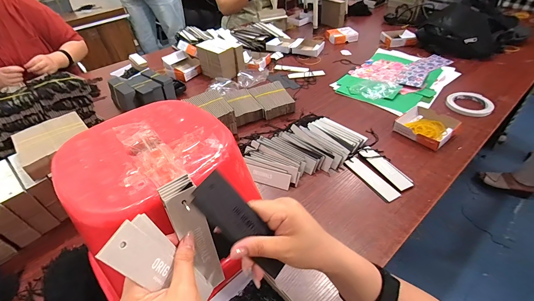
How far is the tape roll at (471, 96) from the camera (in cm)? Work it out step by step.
Endpoints: (445, 100), (494, 108)
Actual span ≈ 13.6 cm
Span in the image = √((494 - 445)² + (108 - 100)²) = 50 px
Focal length ≈ 260 px
Distance from the camera = focal length × actual span / span in the image = 260 × 13.6 / 50 = 70.7 cm
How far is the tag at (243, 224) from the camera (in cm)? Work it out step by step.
Endpoints: (200, 183), (281, 270)
Actual span ≈ 10.9 cm
Span in the image = √((281 - 200)² + (270 - 183)²) = 119 px
Distance from the camera = focal length × actual span / span in the image = 260 × 10.9 / 119 = 23.8 cm
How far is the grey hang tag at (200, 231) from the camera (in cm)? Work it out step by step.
Endpoints: (173, 180), (216, 287)
Actual span ≈ 11.7 cm
Span in the image = √((216 - 173)² + (287 - 180)²) = 115 px
Distance from the camera = focal length × actual span / span in the image = 260 × 11.7 / 115 = 26.5 cm
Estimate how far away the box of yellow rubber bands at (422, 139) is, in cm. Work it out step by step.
Endpoints: (402, 114), (450, 138)
Actual span ≈ 13.0 cm
Span in the image = √((450 - 402)² + (138 - 114)²) = 54 px
Distance from the camera = focal length × actual span / span in the image = 260 × 13.0 / 54 = 62.6 cm
